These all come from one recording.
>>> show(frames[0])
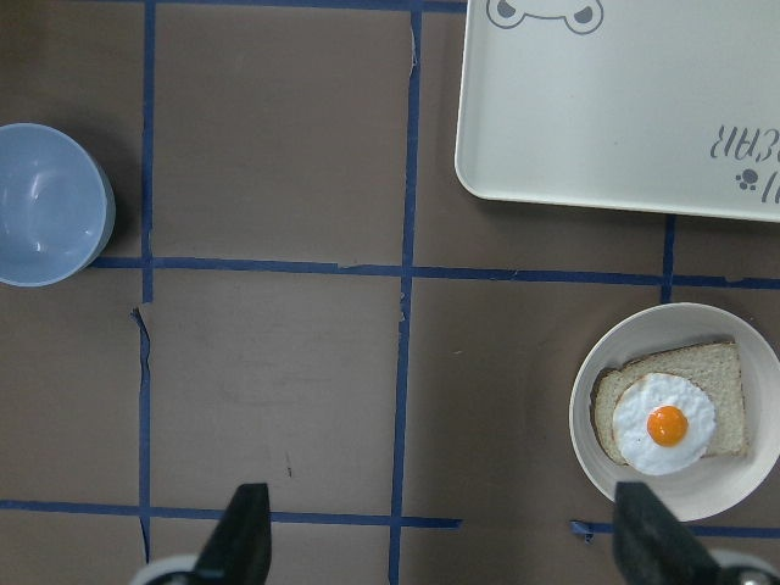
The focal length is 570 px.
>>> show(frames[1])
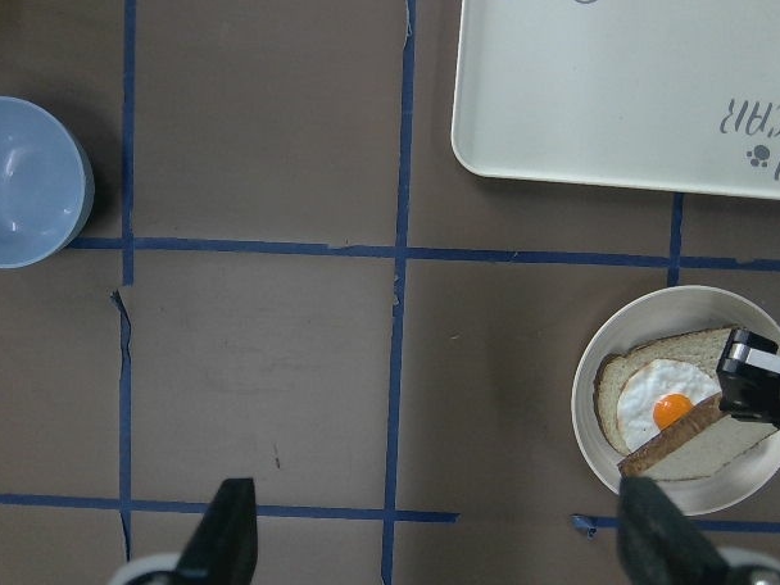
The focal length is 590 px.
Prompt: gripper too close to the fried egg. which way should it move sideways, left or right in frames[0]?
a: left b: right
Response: a

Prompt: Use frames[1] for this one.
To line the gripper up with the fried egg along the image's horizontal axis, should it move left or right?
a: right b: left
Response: a

